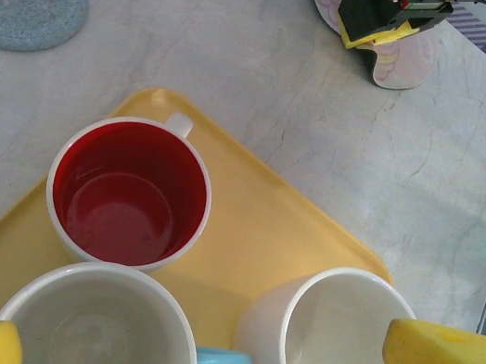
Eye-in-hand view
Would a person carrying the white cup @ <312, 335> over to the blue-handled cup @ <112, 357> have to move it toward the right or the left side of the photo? left
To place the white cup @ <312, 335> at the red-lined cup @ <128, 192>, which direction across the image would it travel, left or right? left
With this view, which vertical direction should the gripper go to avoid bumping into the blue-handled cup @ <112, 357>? up
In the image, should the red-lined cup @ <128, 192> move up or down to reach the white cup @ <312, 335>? down
